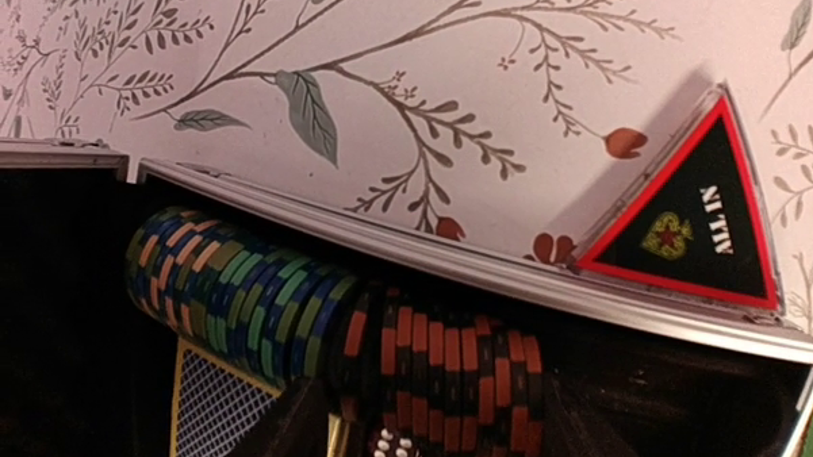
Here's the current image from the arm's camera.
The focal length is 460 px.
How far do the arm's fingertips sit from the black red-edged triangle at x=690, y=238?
roughly 0.076m
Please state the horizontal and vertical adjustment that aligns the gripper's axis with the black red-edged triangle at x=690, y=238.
0.067m to the right, 0.025m up
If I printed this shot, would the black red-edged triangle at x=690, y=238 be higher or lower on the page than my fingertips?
higher
